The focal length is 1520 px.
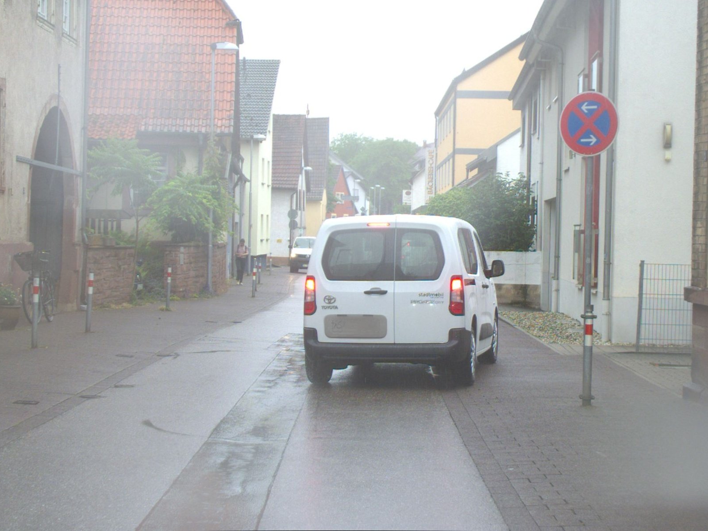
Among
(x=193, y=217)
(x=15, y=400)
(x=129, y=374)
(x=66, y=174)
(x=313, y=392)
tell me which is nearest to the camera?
(x=15, y=400)

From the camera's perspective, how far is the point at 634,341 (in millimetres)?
23080

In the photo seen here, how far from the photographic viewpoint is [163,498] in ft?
30.4

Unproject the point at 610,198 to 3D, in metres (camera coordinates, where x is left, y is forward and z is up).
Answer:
(-4.43, 26.32, 1.15)

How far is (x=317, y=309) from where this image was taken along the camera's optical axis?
15471 millimetres

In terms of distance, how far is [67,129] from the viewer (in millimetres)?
28635

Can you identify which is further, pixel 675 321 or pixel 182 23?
pixel 182 23

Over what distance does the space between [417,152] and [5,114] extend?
35.5 ft

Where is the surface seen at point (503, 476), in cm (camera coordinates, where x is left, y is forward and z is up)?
(-100, 1020, -141)

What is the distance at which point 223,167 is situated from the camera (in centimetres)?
3818

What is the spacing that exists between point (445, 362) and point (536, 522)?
267 inches

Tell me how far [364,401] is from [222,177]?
23.7m

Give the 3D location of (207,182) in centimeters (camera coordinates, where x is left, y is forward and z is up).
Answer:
(316, 3271, 178)

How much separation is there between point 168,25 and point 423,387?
90.5 feet

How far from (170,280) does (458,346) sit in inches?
869

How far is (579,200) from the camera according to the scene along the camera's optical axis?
106 ft

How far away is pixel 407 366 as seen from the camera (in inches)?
607

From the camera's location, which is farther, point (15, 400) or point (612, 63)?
point (612, 63)

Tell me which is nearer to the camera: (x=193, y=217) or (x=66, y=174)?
(x=66, y=174)

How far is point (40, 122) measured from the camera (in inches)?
968

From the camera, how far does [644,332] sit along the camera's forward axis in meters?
23.1

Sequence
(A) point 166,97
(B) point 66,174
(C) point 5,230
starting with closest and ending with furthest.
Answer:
(C) point 5,230
(B) point 66,174
(A) point 166,97

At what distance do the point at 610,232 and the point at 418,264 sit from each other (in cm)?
1060
